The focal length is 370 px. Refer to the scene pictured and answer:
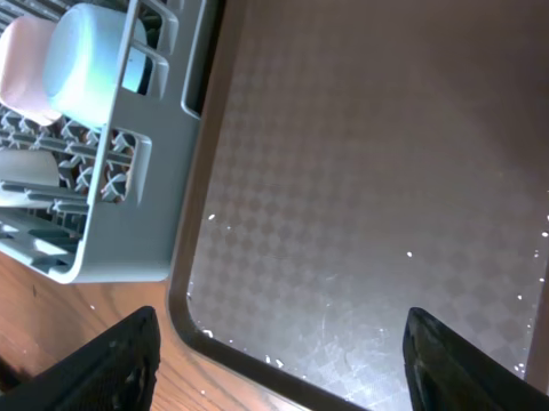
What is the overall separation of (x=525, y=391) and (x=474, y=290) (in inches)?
7.90

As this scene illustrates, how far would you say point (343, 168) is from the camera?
0.291 metres

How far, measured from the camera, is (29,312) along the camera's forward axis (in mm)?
496

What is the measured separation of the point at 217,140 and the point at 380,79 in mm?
158

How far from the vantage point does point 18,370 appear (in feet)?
1.630

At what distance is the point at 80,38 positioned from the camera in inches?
12.10

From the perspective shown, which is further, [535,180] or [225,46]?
[225,46]

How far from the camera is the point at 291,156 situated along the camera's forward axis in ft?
1.034

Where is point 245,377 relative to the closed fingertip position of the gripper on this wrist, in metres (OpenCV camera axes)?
(-0.024, 0.107, 0.210)

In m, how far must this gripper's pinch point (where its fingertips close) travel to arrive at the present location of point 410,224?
0.194

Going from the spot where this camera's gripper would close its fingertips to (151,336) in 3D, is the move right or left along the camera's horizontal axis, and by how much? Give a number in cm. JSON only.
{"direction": "left", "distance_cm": 3.3}

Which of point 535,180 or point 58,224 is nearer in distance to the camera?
point 535,180

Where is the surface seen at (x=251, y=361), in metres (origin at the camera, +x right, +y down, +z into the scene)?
(-0.020, 0.133, 0.315)

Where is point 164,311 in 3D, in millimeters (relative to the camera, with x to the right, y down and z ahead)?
(-111, 107, 375)

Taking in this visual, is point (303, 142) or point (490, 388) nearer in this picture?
point (490, 388)

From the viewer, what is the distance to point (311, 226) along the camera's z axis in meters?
0.299

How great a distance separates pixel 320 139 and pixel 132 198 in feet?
0.555

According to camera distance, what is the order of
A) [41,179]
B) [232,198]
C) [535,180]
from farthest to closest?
[41,179] → [232,198] → [535,180]

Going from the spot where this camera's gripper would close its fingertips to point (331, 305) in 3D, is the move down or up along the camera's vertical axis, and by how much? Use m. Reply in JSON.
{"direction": "down", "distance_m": 0.042}

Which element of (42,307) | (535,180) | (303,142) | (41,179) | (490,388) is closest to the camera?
(490,388)

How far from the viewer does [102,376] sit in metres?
0.074

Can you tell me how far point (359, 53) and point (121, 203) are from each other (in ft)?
0.757

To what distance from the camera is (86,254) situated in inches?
11.49

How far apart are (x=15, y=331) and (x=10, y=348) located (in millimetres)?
26

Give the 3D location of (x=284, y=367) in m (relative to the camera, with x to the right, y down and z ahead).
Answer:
(0.008, 0.131, 0.300)

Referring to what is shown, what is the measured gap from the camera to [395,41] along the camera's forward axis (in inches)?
11.00

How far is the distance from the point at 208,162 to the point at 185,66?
0.089m
